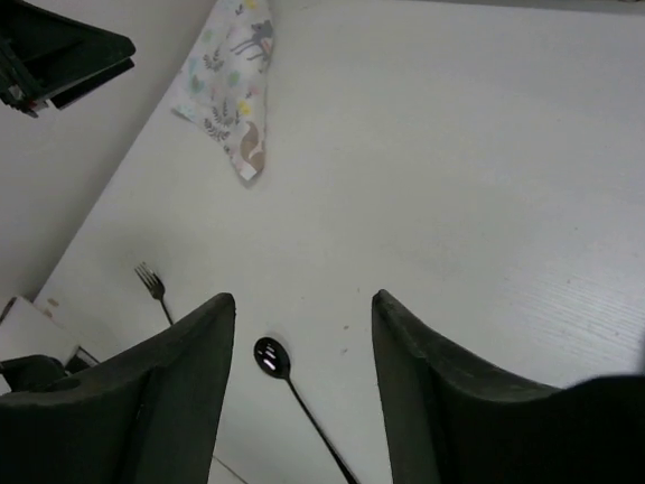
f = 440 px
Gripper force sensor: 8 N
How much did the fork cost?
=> Can't tell from the photo
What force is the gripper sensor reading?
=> The gripper force sensor reads 8 N.
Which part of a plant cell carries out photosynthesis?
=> The chloroplast
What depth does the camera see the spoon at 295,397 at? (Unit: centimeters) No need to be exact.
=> ~51 centimetres.
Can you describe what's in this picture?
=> A robot gripper's dark fingers are over a white surface with a fork, a dark long-handled spoon and a patterned cloth on it.
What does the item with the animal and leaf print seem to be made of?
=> Fabric
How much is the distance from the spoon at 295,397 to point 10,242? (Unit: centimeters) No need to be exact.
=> ~55 centimetres.
